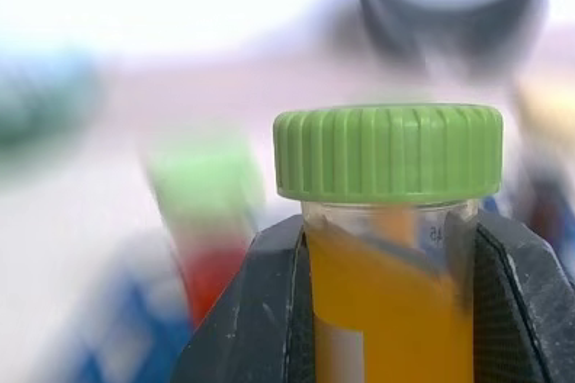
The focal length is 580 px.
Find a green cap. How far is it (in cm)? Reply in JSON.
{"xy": [401, 153], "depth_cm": 7.0}
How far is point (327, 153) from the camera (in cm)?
7.4
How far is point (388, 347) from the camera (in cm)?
7.9
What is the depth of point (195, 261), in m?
0.188
